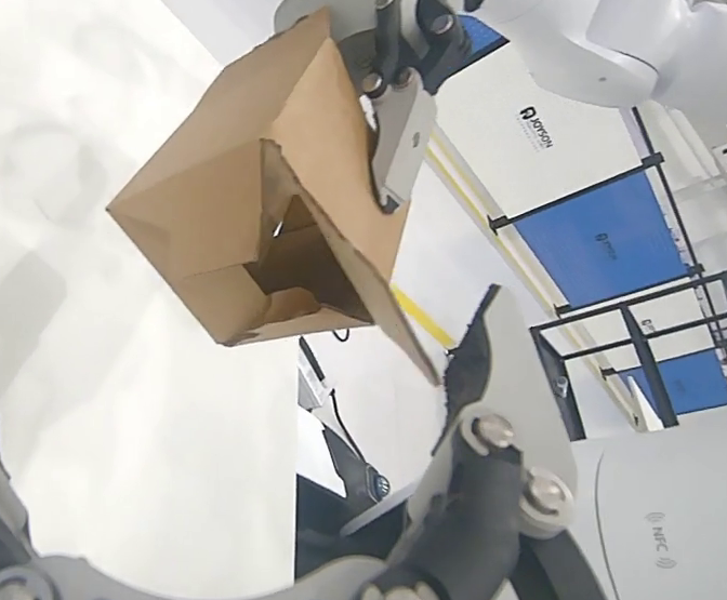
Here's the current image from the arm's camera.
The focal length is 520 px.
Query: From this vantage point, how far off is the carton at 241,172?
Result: approx. 15.1 centimeters
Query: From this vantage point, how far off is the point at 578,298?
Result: approx. 516.5 centimeters
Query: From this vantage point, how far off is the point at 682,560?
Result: approx. 41.5 centimeters
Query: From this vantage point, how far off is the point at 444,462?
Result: approx. 9.1 centimeters
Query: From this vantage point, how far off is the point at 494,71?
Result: approx. 349.7 centimeters
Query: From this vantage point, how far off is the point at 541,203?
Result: approx. 431.9 centimeters
